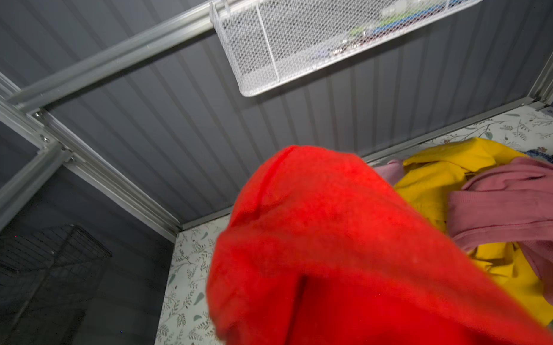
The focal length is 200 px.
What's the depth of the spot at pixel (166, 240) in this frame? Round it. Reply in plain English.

Along the camera's viewing axis, the spot at pixel (166, 240) is 67 cm out.

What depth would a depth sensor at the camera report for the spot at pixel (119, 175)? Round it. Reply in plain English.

Measured from the camera, the spot at pixel (119, 175) is 54 cm away.

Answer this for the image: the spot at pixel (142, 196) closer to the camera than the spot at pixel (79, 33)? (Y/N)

N

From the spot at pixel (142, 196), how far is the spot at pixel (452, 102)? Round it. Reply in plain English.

The distance from the spot at pixel (142, 196) to the spot at pixel (452, 102) is 93 cm.

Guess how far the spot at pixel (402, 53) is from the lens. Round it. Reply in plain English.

The estimated depth of the spot at pixel (402, 53) from the camera is 45 cm.

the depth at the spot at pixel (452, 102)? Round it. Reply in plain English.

The distance between the camera and the spot at pixel (452, 102) comes out to 57 cm.

